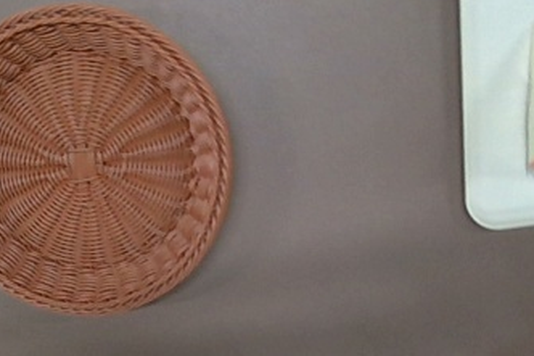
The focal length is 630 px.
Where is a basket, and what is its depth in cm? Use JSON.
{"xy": [81, 160], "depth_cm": 63.0}
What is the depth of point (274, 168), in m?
0.635
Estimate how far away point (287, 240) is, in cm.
65.2
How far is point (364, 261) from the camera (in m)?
0.654
